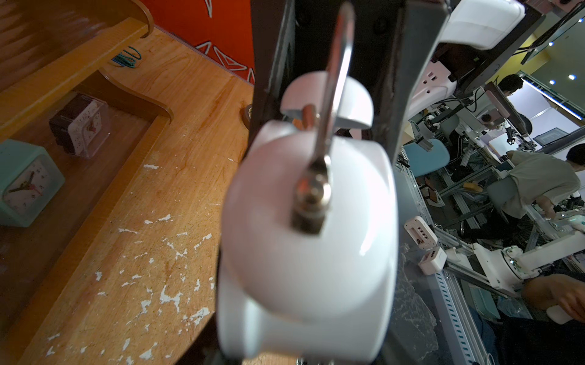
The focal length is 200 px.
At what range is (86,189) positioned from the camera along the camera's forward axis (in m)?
0.266

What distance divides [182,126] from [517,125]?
0.762 metres

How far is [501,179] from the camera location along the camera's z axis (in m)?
2.127

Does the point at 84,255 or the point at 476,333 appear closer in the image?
the point at 84,255

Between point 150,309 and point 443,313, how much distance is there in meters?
0.637

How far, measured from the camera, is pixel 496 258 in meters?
0.728

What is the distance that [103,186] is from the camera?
27.9cm

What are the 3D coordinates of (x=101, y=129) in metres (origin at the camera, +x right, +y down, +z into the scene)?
(-0.262, -0.059, 0.275)

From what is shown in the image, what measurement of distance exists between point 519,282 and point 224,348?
3.324 feet

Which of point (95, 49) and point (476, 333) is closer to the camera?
point (95, 49)

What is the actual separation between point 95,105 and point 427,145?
4.782ft

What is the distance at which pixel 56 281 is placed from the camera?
0.656ft

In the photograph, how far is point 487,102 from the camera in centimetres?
65.5

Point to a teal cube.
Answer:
(26, 183)

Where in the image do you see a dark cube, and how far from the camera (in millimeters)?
[81,127], 247 millimeters

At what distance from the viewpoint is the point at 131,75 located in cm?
40.7

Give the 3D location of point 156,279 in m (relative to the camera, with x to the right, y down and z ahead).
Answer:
(-0.176, 0.122, 0.258)

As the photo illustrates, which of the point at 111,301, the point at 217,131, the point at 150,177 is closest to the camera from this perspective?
the point at 111,301

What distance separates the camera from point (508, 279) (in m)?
0.689
